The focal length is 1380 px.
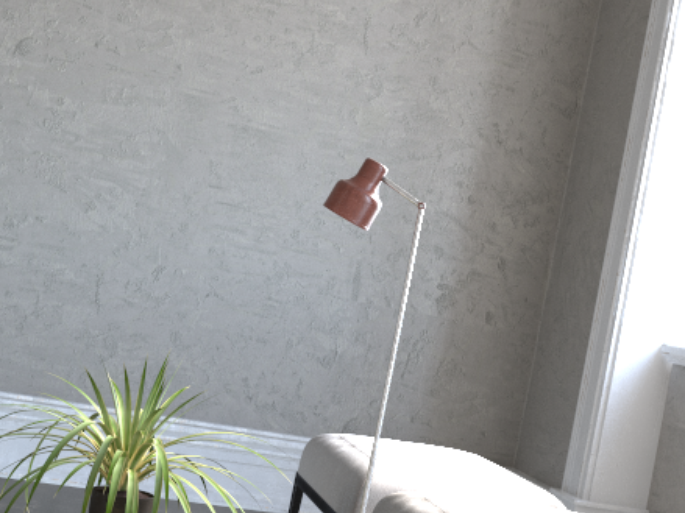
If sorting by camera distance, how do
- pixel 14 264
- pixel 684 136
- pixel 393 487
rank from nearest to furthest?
pixel 393 487 → pixel 684 136 → pixel 14 264

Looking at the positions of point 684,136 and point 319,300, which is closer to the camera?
point 684,136

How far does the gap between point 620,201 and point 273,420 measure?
1.59 m

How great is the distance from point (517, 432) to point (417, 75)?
150 centimetres

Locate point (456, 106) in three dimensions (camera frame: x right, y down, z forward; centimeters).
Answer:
(46, -60, 555)

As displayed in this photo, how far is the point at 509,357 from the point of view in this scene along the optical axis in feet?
18.4

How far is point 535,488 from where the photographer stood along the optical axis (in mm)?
3594

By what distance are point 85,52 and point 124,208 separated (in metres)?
0.59

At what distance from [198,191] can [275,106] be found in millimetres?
435

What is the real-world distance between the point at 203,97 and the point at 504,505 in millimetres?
2749

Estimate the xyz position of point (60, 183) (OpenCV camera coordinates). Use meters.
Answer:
(-1.02, -0.27, 5.28)

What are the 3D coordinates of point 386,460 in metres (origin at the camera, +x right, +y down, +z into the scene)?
(0.11, 0.53, 3.59)

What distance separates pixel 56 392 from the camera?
5292 millimetres

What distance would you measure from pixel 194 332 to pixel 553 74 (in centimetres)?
177

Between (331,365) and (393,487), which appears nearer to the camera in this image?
(393,487)

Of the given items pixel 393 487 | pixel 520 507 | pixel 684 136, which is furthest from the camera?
pixel 684 136

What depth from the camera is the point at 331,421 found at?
18.0 ft

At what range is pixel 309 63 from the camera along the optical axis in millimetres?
5443

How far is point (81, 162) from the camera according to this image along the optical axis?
530 centimetres

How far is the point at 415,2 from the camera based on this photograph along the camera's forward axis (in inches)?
217

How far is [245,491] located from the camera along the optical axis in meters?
5.41

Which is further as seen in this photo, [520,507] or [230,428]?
[230,428]

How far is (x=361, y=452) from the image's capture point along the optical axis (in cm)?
373
